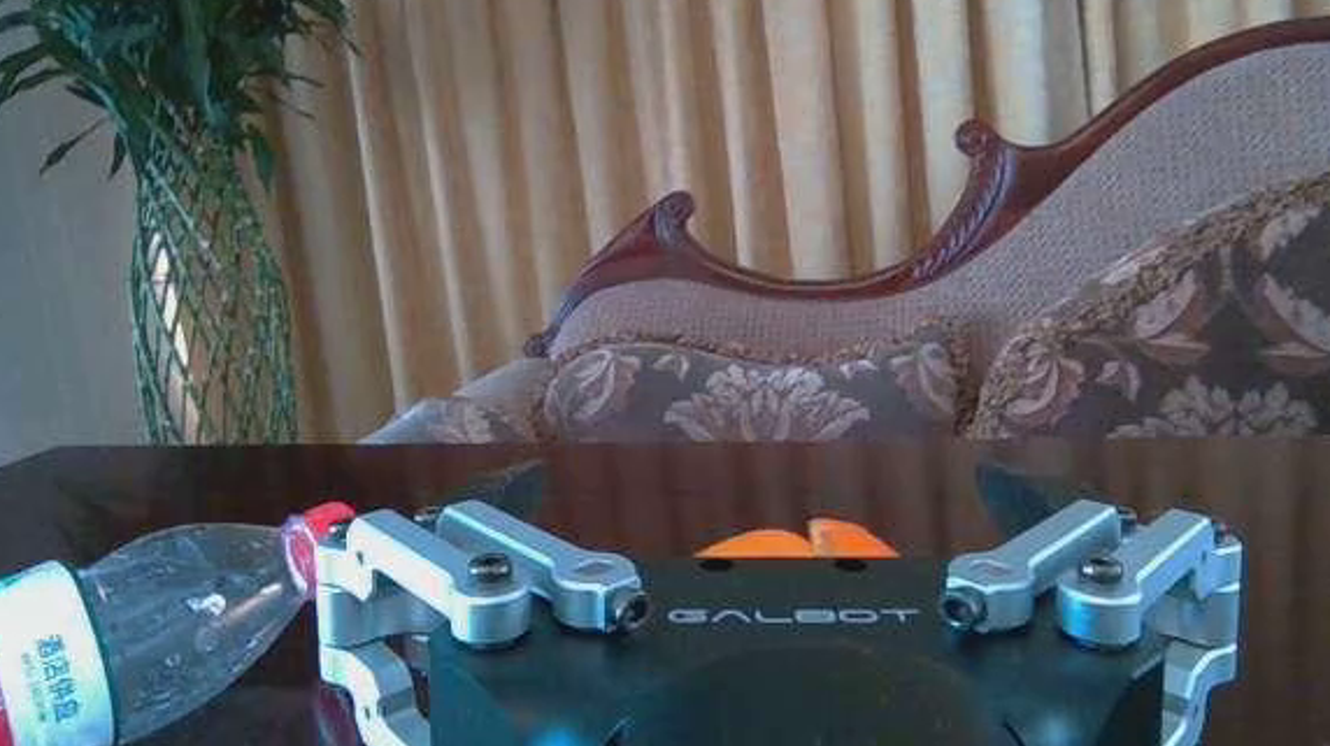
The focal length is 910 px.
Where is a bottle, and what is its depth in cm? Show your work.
Position in the image: (110, 647)
Edges: (116, 552), (191, 709)
Apparent size = √((191 - 116)² + (709 - 552)²) = 174 px
True size ≈ 5.5 cm
Distance from the camera = focal length × true size / apparent size = 910 × 5.5 / 174 = 28.8 cm
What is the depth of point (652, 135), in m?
2.31
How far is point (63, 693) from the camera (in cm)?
25.5
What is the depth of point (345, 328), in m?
2.60
